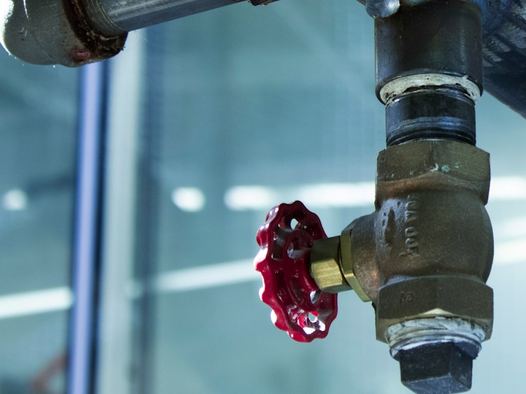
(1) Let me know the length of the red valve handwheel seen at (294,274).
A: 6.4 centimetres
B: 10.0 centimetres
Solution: A
